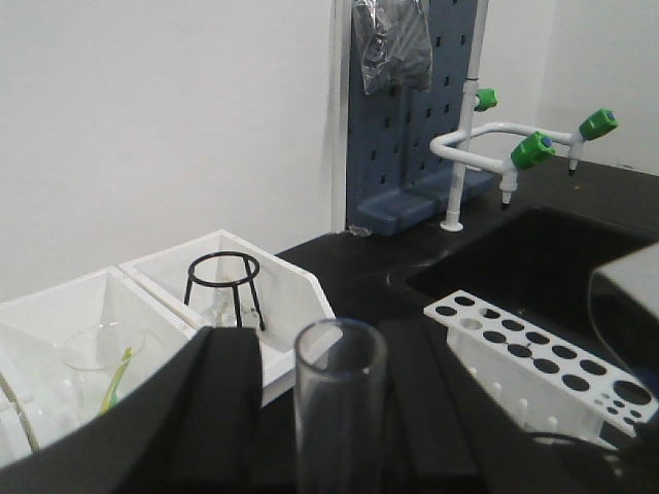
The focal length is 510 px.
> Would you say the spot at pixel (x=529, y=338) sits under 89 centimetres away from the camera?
Yes
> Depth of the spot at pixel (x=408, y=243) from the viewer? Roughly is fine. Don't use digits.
Ninety-six centimetres
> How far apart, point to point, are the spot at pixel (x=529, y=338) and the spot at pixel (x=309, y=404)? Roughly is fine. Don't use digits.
Fifty centimetres
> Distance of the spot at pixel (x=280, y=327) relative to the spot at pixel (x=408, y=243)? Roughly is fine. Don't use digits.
Thirty-eight centimetres
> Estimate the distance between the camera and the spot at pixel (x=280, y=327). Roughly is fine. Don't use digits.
Sixty-seven centimetres
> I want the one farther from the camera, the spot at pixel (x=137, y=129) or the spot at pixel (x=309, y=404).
The spot at pixel (x=137, y=129)
